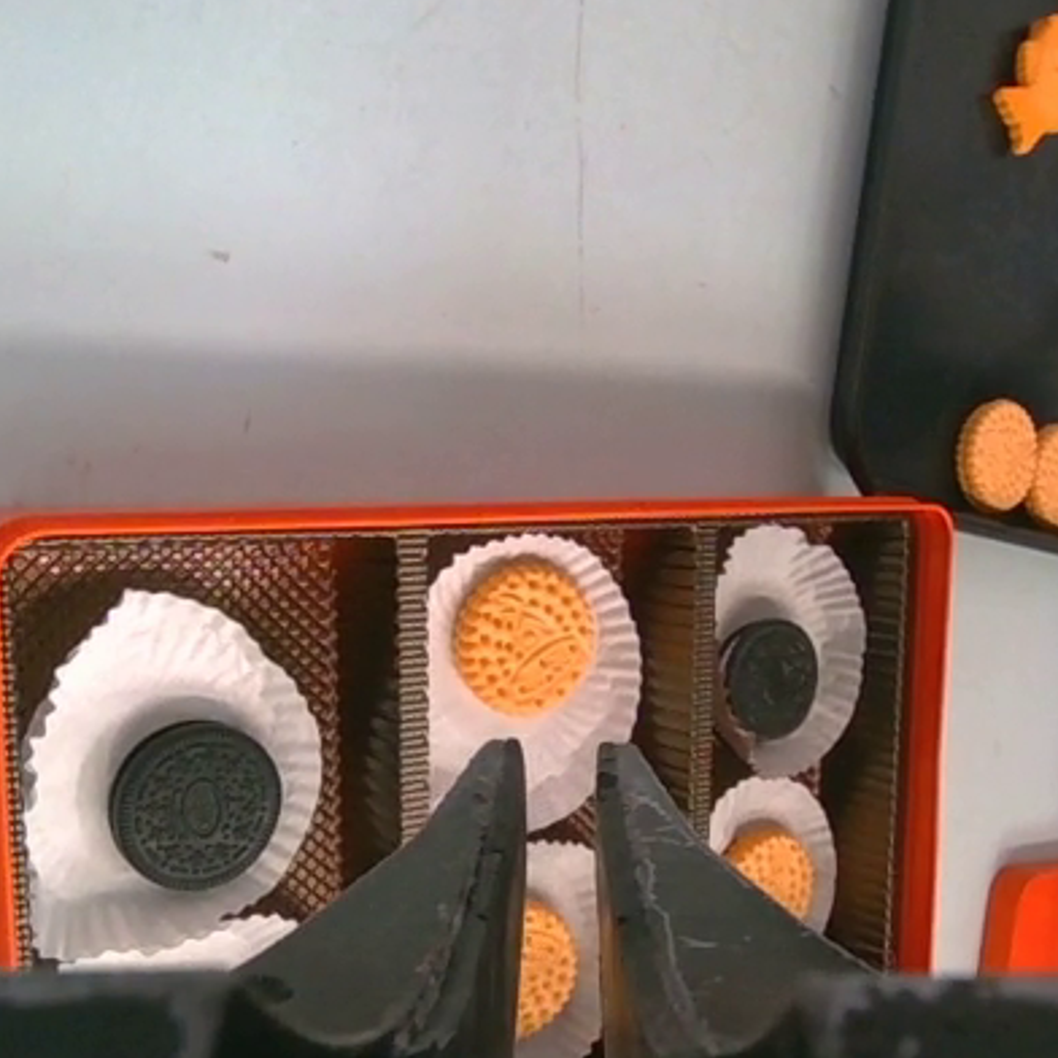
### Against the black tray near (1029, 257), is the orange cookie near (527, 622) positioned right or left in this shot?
Left

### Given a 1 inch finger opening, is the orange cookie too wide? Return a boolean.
True

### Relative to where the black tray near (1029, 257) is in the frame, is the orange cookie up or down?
Down

